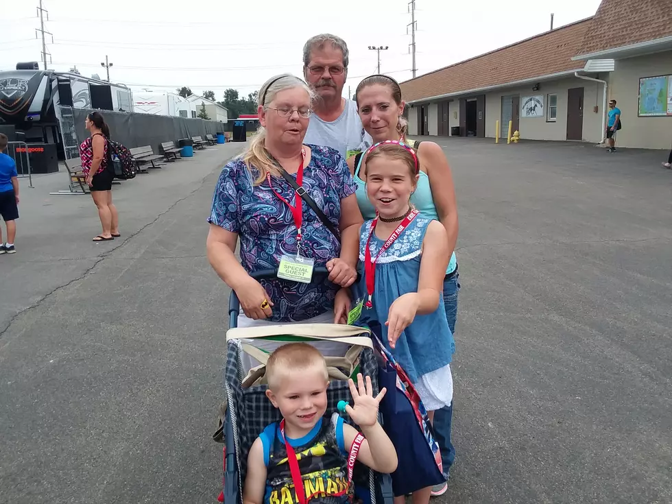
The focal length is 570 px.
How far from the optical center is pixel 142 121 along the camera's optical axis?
23250 millimetres

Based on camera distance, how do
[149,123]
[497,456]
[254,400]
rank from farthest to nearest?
[149,123], [497,456], [254,400]

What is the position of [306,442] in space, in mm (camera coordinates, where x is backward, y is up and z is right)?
(-2100, -698, -107)

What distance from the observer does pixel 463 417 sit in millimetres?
3518

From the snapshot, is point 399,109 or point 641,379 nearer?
point 399,109

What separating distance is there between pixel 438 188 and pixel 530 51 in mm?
29560

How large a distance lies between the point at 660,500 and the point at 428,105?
47621mm

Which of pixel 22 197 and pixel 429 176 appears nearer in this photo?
pixel 429 176

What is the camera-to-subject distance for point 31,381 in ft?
13.4

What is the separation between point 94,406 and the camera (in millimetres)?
3711

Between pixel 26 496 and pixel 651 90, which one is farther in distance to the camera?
pixel 651 90

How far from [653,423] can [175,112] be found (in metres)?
47.9

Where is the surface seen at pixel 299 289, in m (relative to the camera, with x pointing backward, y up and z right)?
(-2.42, -0.16, -0.15)

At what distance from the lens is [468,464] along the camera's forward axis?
120 inches

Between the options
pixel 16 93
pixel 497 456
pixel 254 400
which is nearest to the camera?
pixel 254 400

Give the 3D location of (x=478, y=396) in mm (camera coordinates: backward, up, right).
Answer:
(-3770, -950, 939)

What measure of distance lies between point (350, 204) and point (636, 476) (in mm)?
2016

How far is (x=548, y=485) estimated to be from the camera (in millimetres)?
2846

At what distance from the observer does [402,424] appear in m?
2.08

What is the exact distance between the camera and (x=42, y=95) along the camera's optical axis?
67.2ft

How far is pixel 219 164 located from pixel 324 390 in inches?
902

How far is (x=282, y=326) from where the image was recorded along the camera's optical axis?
221 cm

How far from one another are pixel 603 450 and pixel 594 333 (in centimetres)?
175
